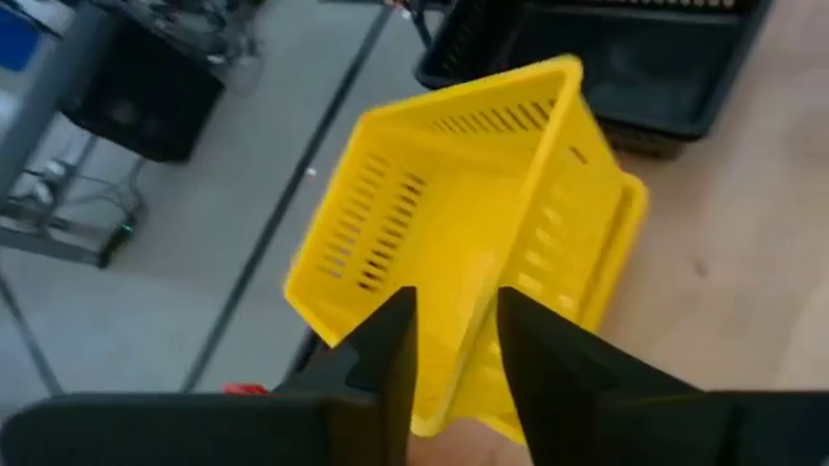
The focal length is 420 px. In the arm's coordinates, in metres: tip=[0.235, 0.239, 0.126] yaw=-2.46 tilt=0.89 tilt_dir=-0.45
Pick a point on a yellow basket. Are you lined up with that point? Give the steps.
Yellow basket: at (452, 194)
Going straight down, the gripper lands at: (479, 323)
Error right in the image ≈ -0.040 m
Error up in the image ≈ 0.095 m
Image right, in the arm's axes = (cos(yaw), sin(yaw)) = (cos(-2.46), sin(-2.46)) = (-0.777, -0.630)
Image up, in the arm's axes = (-sin(yaw), cos(yaw)) = (0.630, -0.777)
Move = error right × image right + error up × image up = -0.040 × (-0.777, -0.630) + 0.095 × (0.630, -0.777) = (0.091, -0.049) m
Target = tip + move = (0.235, 0.239) + (0.091, -0.049) = (0.326, 0.190) m
Distance to move = √(0.091² + (-0.049)²) = 0.103 m
Lined up (within 0.02 m)? 0.103 ≥ 0.02, so no
